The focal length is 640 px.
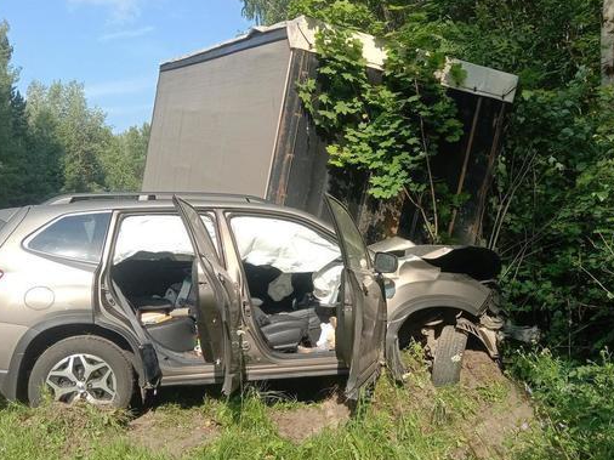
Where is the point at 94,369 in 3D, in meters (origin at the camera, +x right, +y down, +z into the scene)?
(-1.47, 0.97, 4.57)

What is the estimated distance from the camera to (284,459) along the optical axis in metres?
3.80

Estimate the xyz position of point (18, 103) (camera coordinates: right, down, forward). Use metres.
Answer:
(-20.55, -9.07, 47.49)

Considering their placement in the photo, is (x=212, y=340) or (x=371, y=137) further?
(x=371, y=137)

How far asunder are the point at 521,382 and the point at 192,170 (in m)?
4.91

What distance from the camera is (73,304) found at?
4.54 meters

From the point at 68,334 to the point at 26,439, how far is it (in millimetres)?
746

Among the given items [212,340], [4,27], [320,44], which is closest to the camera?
[212,340]

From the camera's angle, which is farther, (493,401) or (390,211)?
(390,211)

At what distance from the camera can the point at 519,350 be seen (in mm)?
5386

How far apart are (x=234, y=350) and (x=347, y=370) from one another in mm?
904

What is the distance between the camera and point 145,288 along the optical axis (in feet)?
19.6

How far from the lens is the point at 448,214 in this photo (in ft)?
22.4

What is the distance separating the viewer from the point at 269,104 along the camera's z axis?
6.34 meters

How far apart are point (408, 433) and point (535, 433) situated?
0.78 m

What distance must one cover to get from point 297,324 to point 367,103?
2787mm

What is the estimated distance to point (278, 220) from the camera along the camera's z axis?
5.00 m

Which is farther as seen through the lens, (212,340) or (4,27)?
(4,27)

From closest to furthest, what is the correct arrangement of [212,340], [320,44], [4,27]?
[212,340], [320,44], [4,27]

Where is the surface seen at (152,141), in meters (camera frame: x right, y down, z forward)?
(-2.32, -1.34, 9.84)

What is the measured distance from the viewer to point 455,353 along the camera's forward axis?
472 centimetres

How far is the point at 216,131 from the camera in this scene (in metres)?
7.45

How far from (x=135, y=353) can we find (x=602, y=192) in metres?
3.99
